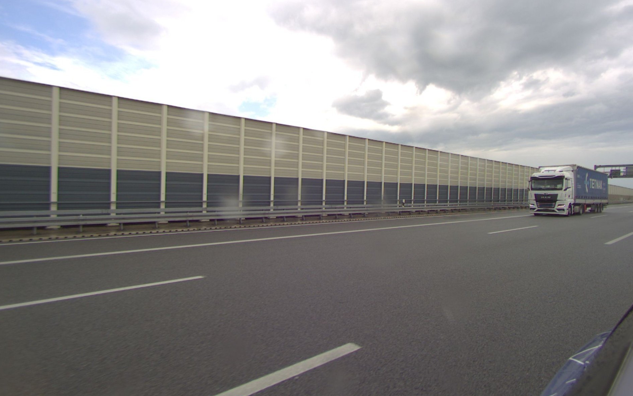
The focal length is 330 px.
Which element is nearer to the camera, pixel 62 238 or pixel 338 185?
pixel 62 238

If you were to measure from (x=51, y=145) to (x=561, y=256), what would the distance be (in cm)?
1731

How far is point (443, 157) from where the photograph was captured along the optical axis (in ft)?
102

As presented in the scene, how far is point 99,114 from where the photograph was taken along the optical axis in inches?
543

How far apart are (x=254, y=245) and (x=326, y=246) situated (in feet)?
6.89

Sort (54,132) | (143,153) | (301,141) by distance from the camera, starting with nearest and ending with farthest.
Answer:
1. (54,132)
2. (143,153)
3. (301,141)

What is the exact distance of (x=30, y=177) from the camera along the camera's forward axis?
1244 centimetres

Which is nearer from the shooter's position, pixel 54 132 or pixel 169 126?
pixel 54 132

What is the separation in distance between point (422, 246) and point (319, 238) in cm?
344

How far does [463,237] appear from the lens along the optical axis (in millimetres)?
12159

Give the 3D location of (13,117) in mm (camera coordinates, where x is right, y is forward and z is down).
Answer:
(-11165, 12096, -2842)

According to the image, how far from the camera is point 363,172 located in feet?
79.4

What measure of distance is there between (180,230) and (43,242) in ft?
15.2

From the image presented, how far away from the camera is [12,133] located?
1213 centimetres

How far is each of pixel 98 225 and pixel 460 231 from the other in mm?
15279

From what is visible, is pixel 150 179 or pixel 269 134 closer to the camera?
pixel 150 179

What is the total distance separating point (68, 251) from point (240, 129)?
35.0 ft

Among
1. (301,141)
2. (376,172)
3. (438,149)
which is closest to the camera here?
(301,141)

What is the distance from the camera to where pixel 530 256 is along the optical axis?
27.2 ft

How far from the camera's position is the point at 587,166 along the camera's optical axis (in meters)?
28.8

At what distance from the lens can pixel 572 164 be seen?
89.4 feet

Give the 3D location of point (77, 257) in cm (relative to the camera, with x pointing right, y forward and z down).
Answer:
(-566, 786, 135)

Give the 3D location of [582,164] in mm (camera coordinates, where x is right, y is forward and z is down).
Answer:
(22078, 27996, -2707)
